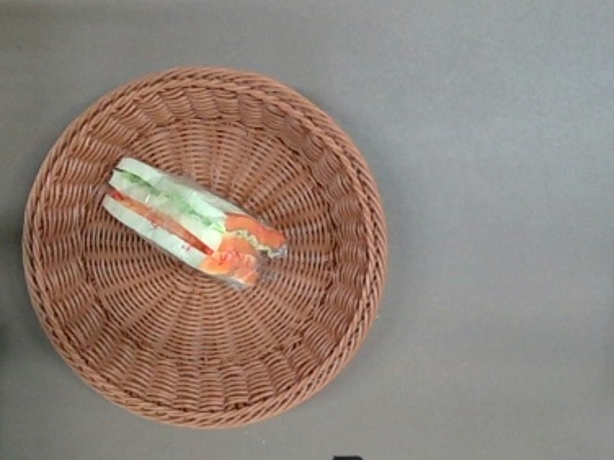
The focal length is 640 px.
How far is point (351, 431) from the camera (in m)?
0.588
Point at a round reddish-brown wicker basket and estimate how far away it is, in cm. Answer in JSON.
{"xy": [204, 390], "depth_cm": 55.2}
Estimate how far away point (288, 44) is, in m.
0.534
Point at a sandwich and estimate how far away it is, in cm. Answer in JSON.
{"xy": [195, 222], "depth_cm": 44.4}
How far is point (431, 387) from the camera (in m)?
0.579
